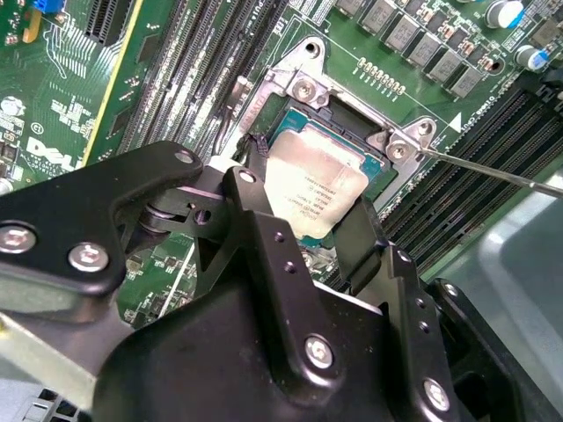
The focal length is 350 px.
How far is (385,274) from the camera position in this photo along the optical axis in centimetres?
11.3

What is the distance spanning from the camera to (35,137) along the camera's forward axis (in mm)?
152

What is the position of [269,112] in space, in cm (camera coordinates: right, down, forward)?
(-0.4, -3.9, 14.2)

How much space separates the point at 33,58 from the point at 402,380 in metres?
0.166

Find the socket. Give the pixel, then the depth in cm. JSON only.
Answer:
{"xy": [352, 121], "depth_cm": 14.4}

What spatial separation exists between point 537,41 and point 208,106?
0.409 ft

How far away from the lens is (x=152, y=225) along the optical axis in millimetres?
105

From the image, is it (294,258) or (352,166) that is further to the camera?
(352,166)

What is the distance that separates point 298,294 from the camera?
7.4 cm

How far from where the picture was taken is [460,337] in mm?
105

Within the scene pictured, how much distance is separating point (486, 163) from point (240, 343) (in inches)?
5.34

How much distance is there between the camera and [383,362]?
0.080 m

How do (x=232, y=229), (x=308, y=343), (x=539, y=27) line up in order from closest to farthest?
(x=308, y=343)
(x=232, y=229)
(x=539, y=27)

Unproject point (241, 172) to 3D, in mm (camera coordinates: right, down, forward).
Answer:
(-13, -12, 116)

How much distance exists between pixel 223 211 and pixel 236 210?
10 millimetres

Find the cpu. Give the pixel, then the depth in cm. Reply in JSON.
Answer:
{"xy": [316, 180], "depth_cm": 15.2}

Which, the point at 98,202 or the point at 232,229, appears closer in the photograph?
the point at 98,202

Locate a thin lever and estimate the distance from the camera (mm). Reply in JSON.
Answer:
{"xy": [492, 171], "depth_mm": 111}

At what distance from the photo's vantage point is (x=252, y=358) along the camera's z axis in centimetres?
6.4

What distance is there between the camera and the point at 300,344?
0.063 metres
